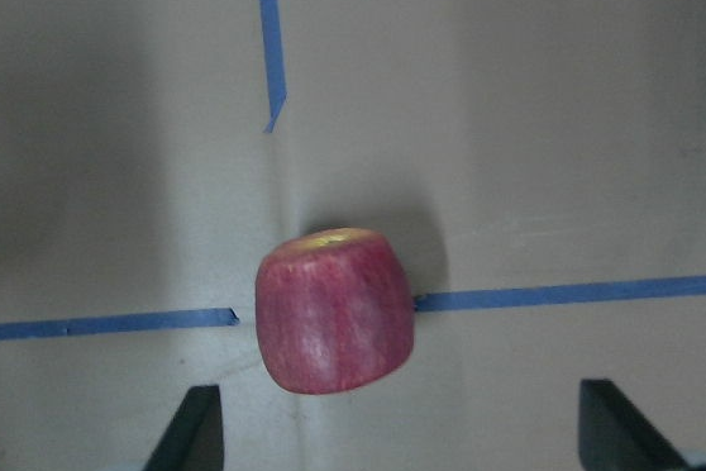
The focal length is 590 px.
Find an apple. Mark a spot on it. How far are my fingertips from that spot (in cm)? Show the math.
Where the fingertips would meet: at (396, 395), depth: about 16.0 cm
Apple: at (335, 312), depth: about 25.9 cm
Forward = object depth - fingertip depth = 25.9 - 16.0 = 9.9 cm
Right of the fingertips: about -1.9 cm
Down from the fingertips: about -0.1 cm
Straight-line distance = sqrt(forward^2 + right^2 + down^2) = sqrt(9.9^2 + (-1.9)^2 + (-0.1)^2) = 10.1 cm
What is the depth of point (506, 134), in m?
0.31
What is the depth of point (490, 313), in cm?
31.3
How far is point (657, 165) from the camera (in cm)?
30.0
